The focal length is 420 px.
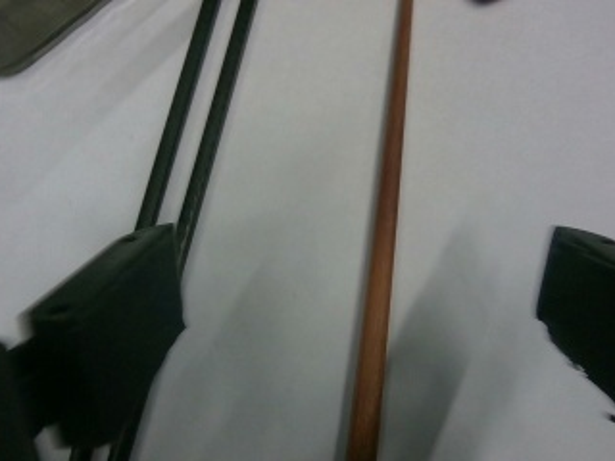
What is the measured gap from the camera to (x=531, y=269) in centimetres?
13.2

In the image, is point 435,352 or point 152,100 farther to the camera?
point 152,100

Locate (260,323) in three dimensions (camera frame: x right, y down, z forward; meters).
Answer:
(-0.013, 0.027, 0.120)

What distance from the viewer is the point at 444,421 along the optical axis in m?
0.114

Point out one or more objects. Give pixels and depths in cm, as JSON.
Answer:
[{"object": "brown chopstick", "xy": [381, 239], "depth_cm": 12.9}]

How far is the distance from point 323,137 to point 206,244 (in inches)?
2.13

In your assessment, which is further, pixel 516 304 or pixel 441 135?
pixel 441 135

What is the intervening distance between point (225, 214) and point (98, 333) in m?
0.070

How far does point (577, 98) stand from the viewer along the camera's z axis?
16.0 cm

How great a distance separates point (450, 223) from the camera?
0.446ft

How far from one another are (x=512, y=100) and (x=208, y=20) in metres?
0.119

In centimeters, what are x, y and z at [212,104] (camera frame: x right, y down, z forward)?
(-3.2, -4.3, 14.4)

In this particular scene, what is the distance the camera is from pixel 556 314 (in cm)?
8.6

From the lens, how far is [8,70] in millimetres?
142

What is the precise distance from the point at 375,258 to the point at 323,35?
92 mm

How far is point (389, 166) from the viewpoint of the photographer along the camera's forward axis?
140 millimetres

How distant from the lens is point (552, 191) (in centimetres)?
14.3
